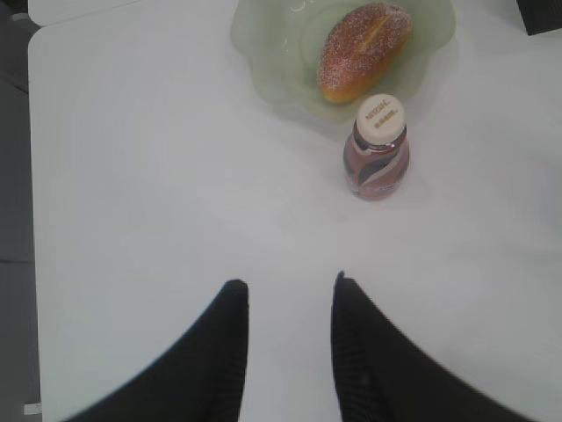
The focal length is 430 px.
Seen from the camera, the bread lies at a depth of 40.7 centimetres.
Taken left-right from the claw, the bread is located 7.5 centimetres to the right.
